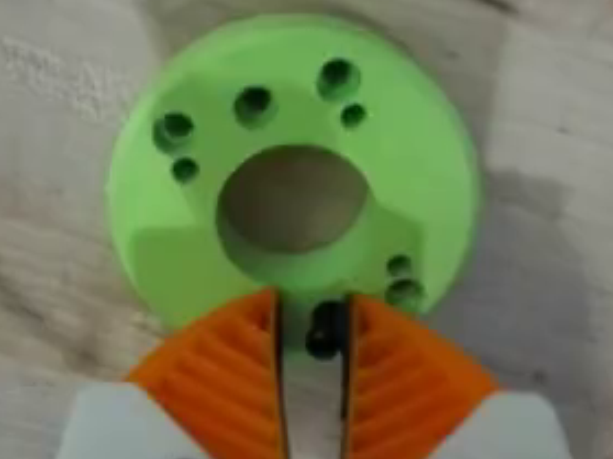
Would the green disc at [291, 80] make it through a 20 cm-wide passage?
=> yes
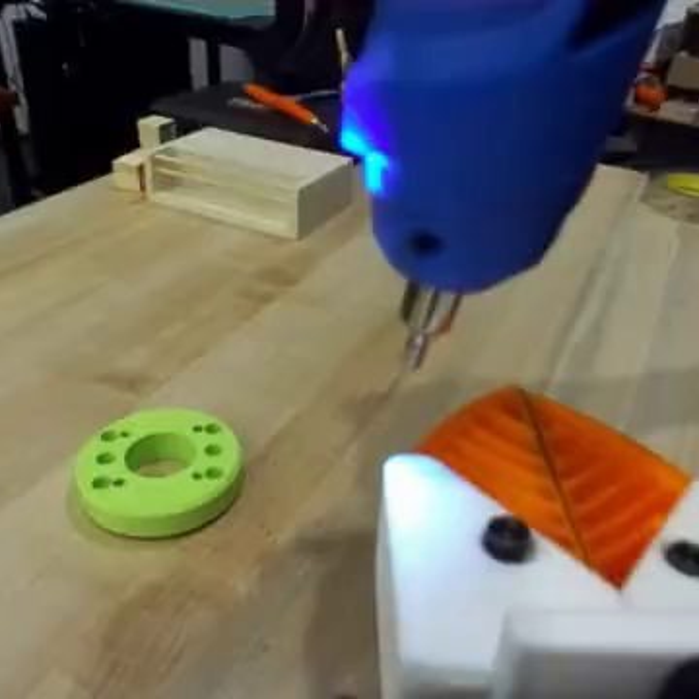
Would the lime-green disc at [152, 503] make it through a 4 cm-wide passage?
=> no
